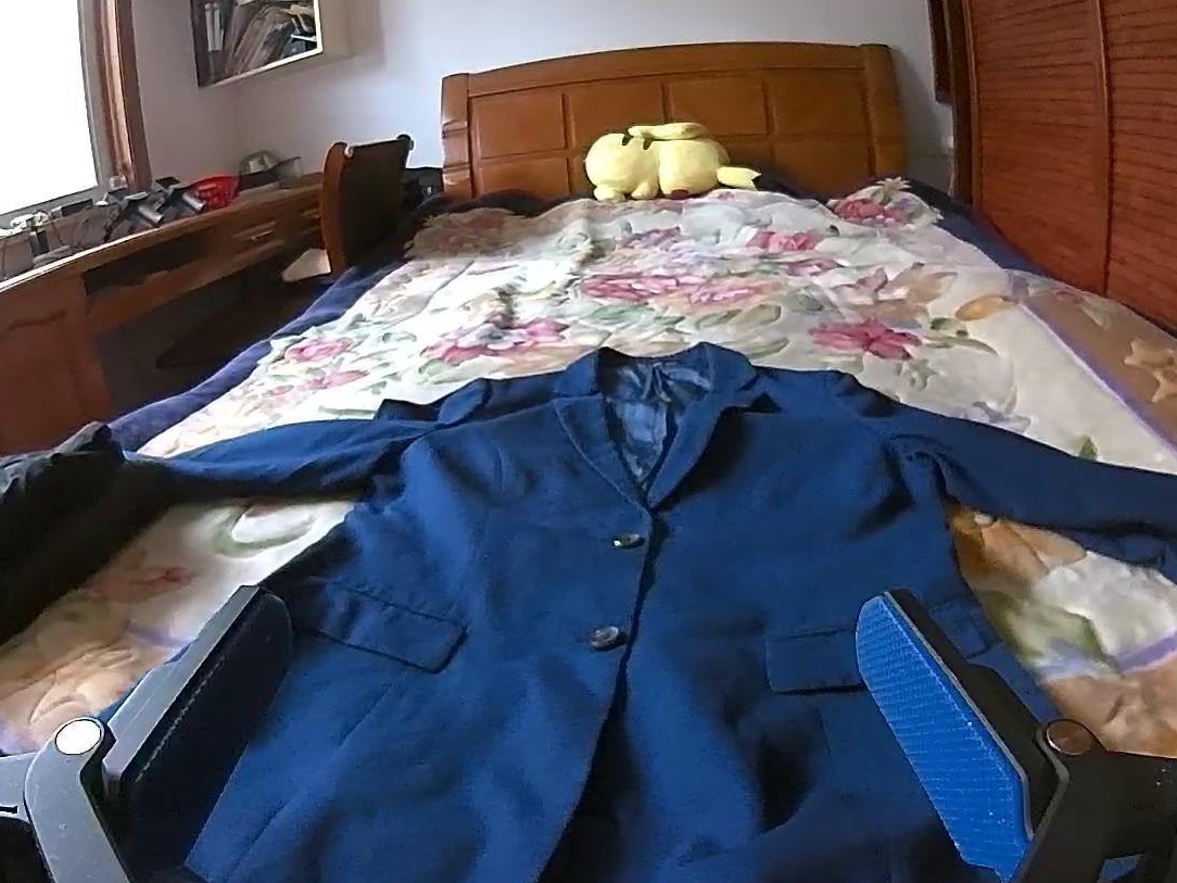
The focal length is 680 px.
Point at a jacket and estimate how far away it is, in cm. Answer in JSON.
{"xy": [570, 659], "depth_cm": 35.2}
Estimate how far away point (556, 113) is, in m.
1.909
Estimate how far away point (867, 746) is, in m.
0.251
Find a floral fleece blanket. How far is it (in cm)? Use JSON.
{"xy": [860, 287], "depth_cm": 98.3}
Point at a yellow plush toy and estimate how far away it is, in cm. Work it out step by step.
Position in the image: (648, 160)
Edge pixels: (584, 166), (726, 154)
Span in the image = sqrt((726 - 584)^2 + (166 - 154)^2) = 143 px
Real span ≈ 37.7 cm
Distance = focal length * real span / span in the image = 680 * 37.7 / 143 = 179.3 cm
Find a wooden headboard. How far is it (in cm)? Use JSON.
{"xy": [811, 115], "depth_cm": 178.4}
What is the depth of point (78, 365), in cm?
109.8
